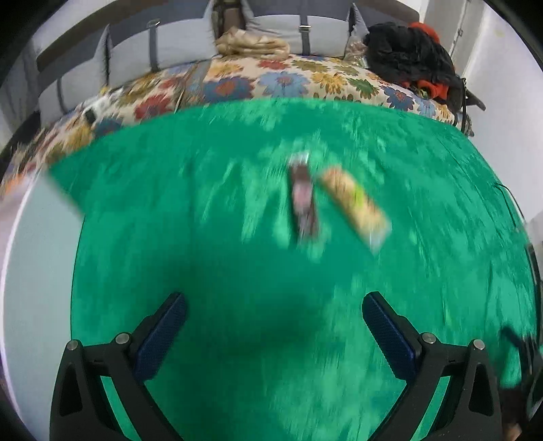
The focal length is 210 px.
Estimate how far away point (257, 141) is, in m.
0.257
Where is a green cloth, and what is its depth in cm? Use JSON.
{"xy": [182, 198], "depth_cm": 21.0}
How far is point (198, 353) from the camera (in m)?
0.142
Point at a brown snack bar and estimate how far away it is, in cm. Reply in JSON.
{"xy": [304, 213], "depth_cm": 19.0}
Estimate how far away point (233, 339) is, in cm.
15.0
